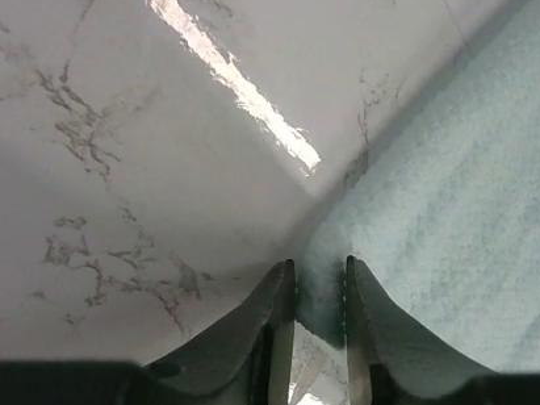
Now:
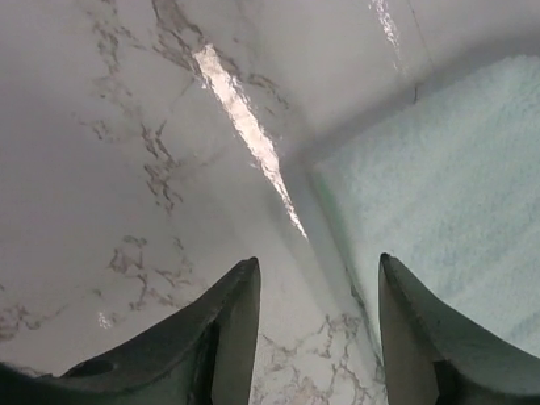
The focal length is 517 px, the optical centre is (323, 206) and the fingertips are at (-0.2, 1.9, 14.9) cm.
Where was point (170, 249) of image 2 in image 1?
[120, 224]
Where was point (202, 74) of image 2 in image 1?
out of view
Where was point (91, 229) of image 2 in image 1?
[7, 219]
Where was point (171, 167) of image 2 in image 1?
[93, 120]
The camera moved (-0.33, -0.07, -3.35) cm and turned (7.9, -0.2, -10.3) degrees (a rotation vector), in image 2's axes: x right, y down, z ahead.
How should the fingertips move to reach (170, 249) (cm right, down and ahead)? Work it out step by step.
Match in image 1: (120, 224)
Lens distortion: small
Corrected for the turn = (120, 224) rotated by (-7.9, 0.2, 10.3) degrees = (114, 259)
Disparity in x = 114 - 170 = -56 px
Pixels from centre = 114 - 323 = -209 px
Depth = (focal length * move right - pixels from centre * move ahead) / disparity = (517 * (-0.33) - (-209) * (-3.35)) / (-56) = (-170.61 - 700.15) / (-56) = -870.76 / (-56) = 15.5 cm
Right of the camera = (x - centre x) * depth / focal length = (170 - 323) * 15.5 / 517 = -4.6 cm
Down from the camera = (y - centre y) * depth / focal length = (249 - 206) * 15.5 / 517 = 1.3 cm
Offset = (right, down, depth) - fingertips = (-4.6, 1.3, 15.5) - (-0.2, 1.9, 14.9) = (-4.4, -0.6, 0.6) cm
Would the fingertips close on that exact spot? maybe
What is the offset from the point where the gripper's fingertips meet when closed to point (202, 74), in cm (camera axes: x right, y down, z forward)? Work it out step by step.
Match in image 1: out of view, so can't triangulate
Depth by eye ≈ 14.4 cm
Right of the camera = (x - centre x) * depth / focal length = (202 - 323) * 14.4 / 517 = -3.4 cm
Down from the camera = (y - centre y) * depth / focal length = (74 - 206) * 14.4 / 517 = -3.7 cm
Offset = (right, down, depth) - fingertips = (-3.4, -3.7, 14.4) - (-0.2, 1.9, 14.9) = (-3.2, -5.6, -0.5) cm
Would the fingertips close on that exact spot? no
